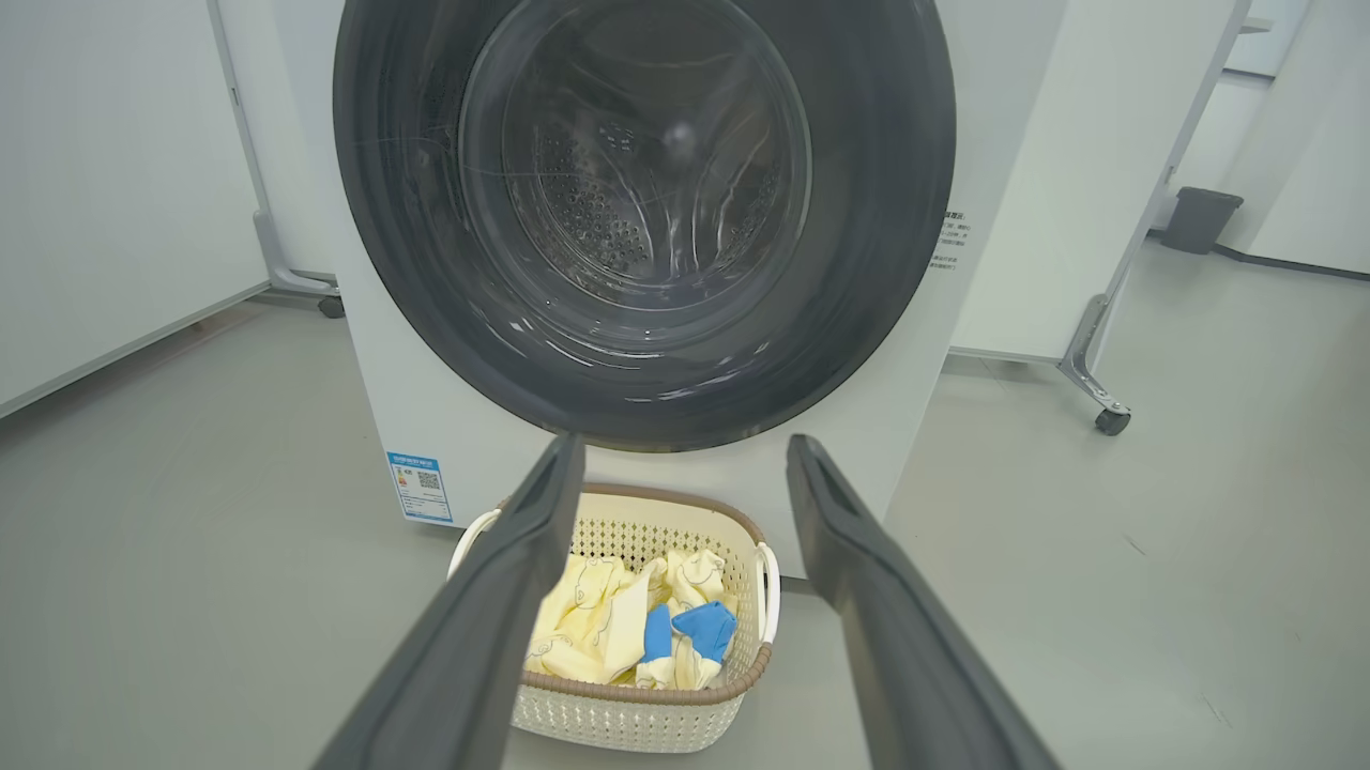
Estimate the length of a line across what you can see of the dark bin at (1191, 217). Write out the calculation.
True span ~ 25.9 cm
Opposite edges: (1173, 211), (1223, 228)
Span in the image = sqrt((1223 - 1173)**2 + (228 - 211)**2) = 53 px
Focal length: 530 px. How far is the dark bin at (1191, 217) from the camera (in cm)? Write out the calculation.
Distance = focal length * true span / span in the image = 530 * 25.9 / 53 = 259.0 cm
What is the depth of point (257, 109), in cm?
105.5
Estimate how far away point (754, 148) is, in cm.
42.2
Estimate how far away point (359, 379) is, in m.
0.99
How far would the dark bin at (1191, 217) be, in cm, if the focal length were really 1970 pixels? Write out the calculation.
Distance = focal length * true span / span in the image = 1970 * 25.9 / 53 = 962.7 cm
